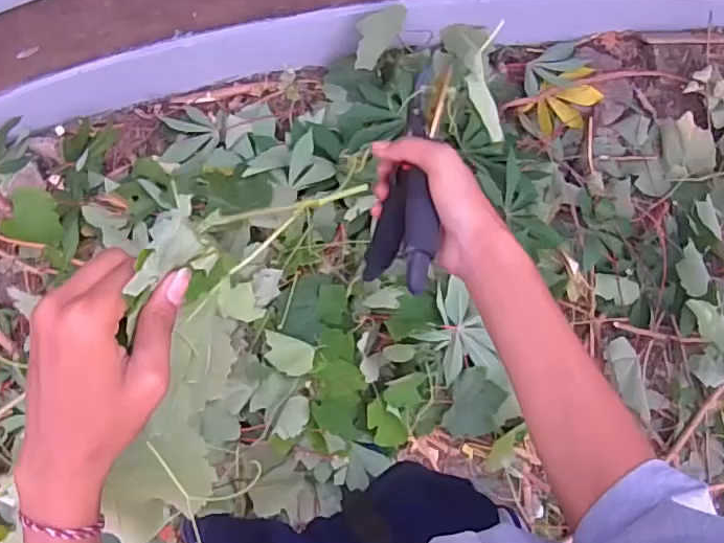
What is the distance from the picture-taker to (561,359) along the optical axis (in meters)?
0.416

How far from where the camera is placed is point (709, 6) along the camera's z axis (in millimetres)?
1447

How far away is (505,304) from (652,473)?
0.501ft

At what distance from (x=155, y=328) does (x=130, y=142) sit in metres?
1.327

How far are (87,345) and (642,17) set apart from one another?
5.367 feet

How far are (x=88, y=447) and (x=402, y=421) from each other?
113.9cm

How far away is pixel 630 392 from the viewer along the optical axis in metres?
1.366

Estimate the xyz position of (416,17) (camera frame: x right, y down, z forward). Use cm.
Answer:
(13.5, -58.2, 139.2)

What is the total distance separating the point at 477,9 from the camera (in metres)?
1.401

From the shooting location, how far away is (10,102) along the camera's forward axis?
1330mm

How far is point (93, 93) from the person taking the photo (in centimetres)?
142.8

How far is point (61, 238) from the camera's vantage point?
4.493 feet

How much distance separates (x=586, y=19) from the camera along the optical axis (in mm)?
1482

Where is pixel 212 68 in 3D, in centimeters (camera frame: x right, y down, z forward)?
(-34.0, -48.9, 144.6)

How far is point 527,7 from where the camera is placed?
4.685 ft

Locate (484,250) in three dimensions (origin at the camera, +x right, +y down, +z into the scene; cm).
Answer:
(8.6, -1.6, 45.0)
